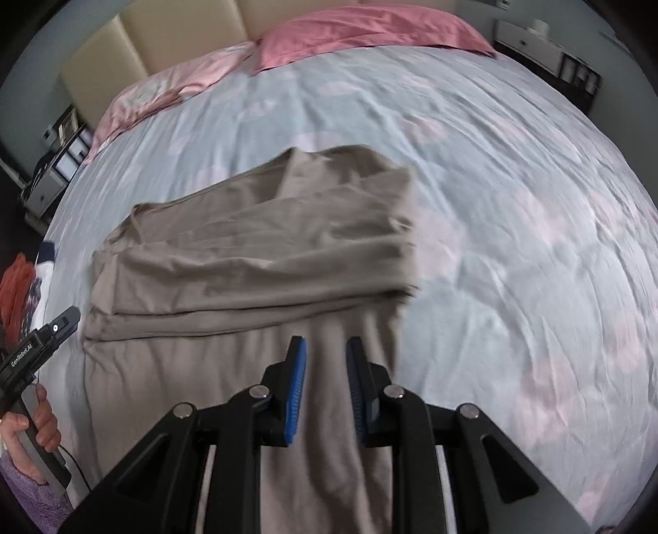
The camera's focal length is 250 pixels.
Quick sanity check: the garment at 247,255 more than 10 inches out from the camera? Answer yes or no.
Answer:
No
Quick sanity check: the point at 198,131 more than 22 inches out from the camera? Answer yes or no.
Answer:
No
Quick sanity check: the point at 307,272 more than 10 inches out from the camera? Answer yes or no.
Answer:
No
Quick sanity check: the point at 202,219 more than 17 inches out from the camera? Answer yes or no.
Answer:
No
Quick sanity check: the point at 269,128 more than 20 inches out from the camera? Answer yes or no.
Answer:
No
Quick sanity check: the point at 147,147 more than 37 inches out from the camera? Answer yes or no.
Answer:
No
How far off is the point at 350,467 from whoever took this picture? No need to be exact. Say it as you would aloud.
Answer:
Five inches
